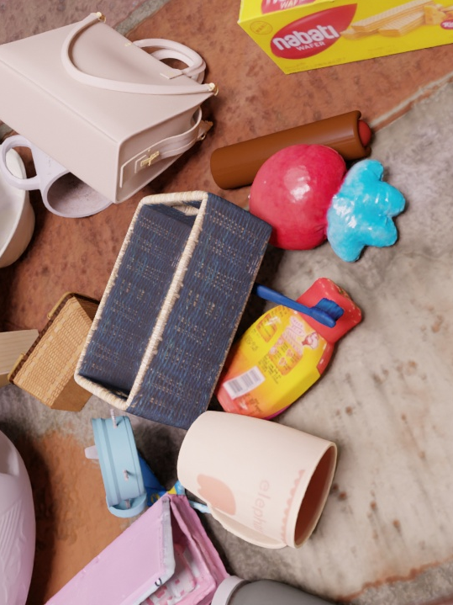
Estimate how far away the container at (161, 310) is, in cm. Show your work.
Edges: (215, 194), (131, 414)
Actual size ≈ 20.5 cm
Size in the image = √((215 - 131)² + (414 - 194)²) = 235 px
Focal length ≈ 770 px
Distance from the camera = focal length · actual size / size in the image = 770 · 20.5 / 235 = 67.2 cm
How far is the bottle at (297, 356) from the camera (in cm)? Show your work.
Edges: (225, 411), (346, 291)
Actual size ≈ 14.0 cm
Size in the image = √((346 - 225)² + (411 - 291)²) = 170 px
Distance from the camera = focal length · actual size / size in the image = 770 · 14.0 / 170 = 63.4 cm
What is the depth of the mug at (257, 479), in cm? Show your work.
Edges: (178, 454), (325, 503)
Actual size ≈ 12.0 cm
Size in the image = √((325 - 178)² + (503 - 454)²) = 155 px
Distance from the camera = focal length · actual size / size in the image = 770 · 12.0 / 155 = 59.6 cm
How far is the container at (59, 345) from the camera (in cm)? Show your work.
Edges: (97, 300), (33, 396)
Actual size ≈ 11.5 cm
Size in the image = √((97 - 33)² + (396 - 300)²) = 115 px
Distance from the camera = focal length · actual size / size in the image = 770 · 11.5 / 115 = 77.0 cm
